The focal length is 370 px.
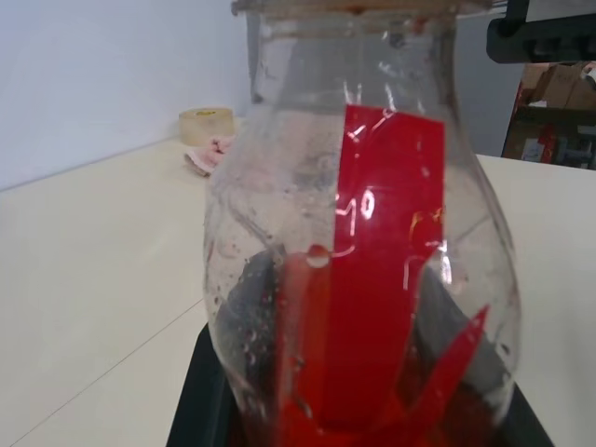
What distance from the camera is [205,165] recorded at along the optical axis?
52.4 cm

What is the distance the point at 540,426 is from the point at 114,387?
0.794 ft

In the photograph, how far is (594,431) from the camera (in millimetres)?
198

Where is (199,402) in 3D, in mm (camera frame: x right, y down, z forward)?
(-15, 28, 57)

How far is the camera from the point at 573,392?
21.8 cm

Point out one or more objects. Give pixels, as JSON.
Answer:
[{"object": "drink", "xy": [373, 410]}, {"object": "glossy red label band", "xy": [389, 270]}]

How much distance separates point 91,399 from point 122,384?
0.060 feet

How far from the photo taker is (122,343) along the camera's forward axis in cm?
26.2

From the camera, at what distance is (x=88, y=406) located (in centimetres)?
21.9

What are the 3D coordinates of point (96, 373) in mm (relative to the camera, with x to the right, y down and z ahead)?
(-132, 98, 240)

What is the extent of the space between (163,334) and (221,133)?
1.477 ft

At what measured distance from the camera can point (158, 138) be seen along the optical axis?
695mm

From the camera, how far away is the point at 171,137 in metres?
0.718

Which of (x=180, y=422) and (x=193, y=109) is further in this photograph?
(x=193, y=109)

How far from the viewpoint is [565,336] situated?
255mm

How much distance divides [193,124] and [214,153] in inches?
6.59
